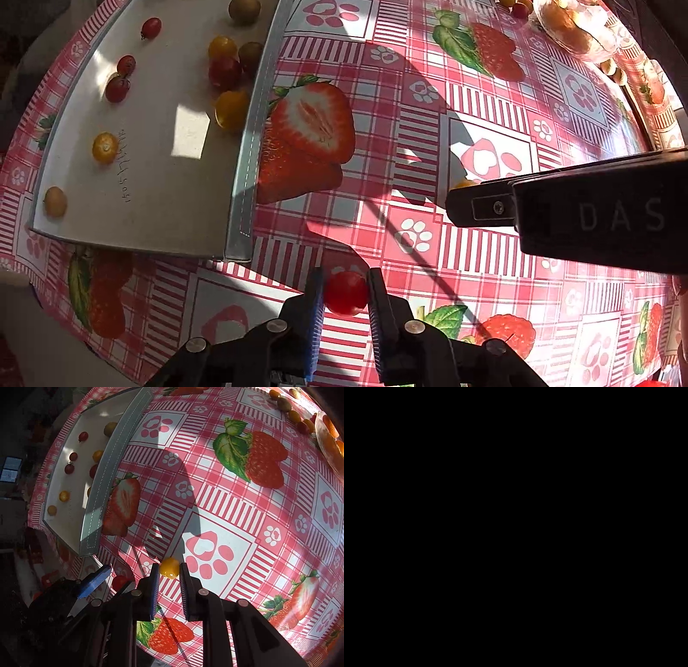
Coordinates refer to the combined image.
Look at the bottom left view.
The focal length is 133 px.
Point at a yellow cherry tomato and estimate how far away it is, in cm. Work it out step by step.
Position in the image: (169, 567)
Endpoints: (169, 578), (169, 556)
Span in pixels = 578 − 556 = 22 px
Physical span ≈ 2.1 cm
Distance = focal length × physical span ÷ span in pixels = 133 × 2.1 ÷ 22 = 12.7 cm
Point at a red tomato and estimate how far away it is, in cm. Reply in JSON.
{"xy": [120, 582], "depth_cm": 13.5}
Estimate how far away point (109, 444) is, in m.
0.125
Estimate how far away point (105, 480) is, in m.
0.146
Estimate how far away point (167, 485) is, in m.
0.135
